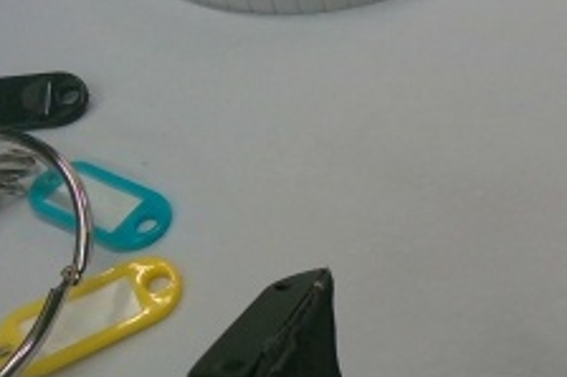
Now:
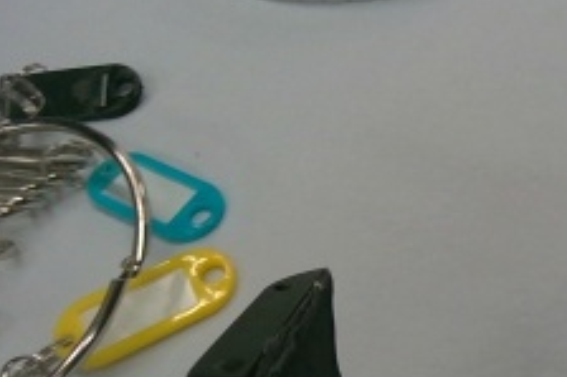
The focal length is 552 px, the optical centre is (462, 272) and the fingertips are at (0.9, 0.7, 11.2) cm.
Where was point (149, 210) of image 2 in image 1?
[92, 219]
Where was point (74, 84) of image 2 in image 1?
[18, 92]
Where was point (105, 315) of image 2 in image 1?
[44, 323]
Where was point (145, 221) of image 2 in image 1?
[87, 229]
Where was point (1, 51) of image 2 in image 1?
out of view
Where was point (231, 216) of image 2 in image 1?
[178, 224]
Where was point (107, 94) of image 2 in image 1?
[51, 102]
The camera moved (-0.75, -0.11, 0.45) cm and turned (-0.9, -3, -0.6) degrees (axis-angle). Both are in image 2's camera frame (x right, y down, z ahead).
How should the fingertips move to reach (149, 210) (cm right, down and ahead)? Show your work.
Match in image 1: (92, 219)
Lens distortion: small
Without the rotation = (92, 219) rotated by (0.9, 3, 0.6) degrees = (133, 209)
Shift in x = 133 - 149 = -16 px
Pixels from centre = 133 - 462 = -329 px
Depth = (focal length * move right - pixels from centre * move ahead) / shift = (552 * (-0.75) - (-329) * 0.45) / (-16) = (-414 - (-148.05)) / (-16) = -265.95 / (-16) = 16.6 cm
Right of the camera = (x - centre x) * depth / focal length = (149 - 462) * 16.6 / 552 = -9.4 cm
Down from the camera = (y - centre y) * depth / focal length = (210 - 272) * 16.6 / 552 = -1.9 cm
Offset = (right, down, depth) - fingertips = (-9.4, -1.9, 16.6) - (0.9, 0.7, 11.2) = (-10.3, -2.6, 5.4) cm
If I closed now, would that point be between the fingertips? no
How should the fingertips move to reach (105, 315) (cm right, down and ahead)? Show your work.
Match in image 1: (44, 323)
Lens distortion: small
Without the rotation = (44, 323) rotated by (0.9, 3, 0.6) degrees = (88, 308)
Shift in x = 88 - 105 = -17 px
Pixels from centre = 88 - 462 = -374 px
Depth = (focal length * move right - pixels from centre * move ahead) / shift = (552 * (-0.75) - (-374) * 0.45) / (-17) = (-414 - (-168.3)) / (-17) = -245.7 / (-17) = 14.5 cm
Right of the camera = (x - centre x) * depth / focal length = (105 - 462) * 14.5 / 552 = -9.4 cm
Down from the camera = (y - centre y) * depth / focal length = (315 - 272) * 14.5 / 552 = 1.1 cm
Offset = (right, down, depth) - fingertips = (-9.4, 1.1, 14.5) - (0.9, 0.7, 11.2) = (-10.3, 0.4, 3.3) cm
If I closed now, would that point be between the fingertips? no
